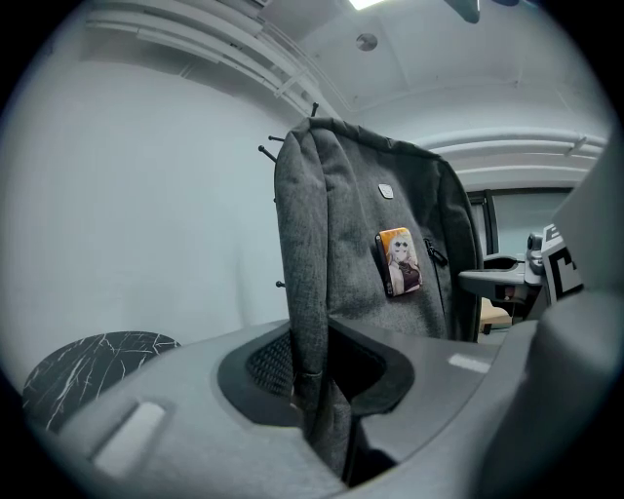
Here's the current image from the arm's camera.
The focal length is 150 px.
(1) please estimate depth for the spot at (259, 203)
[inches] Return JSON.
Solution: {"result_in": 46.6}
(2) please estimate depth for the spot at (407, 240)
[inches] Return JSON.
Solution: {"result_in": 5.5}
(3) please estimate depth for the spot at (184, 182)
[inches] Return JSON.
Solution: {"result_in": 28.6}
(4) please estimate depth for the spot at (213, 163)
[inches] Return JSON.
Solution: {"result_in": 34.2}
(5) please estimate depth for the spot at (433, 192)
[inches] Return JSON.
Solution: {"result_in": 6.8}
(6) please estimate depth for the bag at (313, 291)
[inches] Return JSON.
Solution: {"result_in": 3.5}
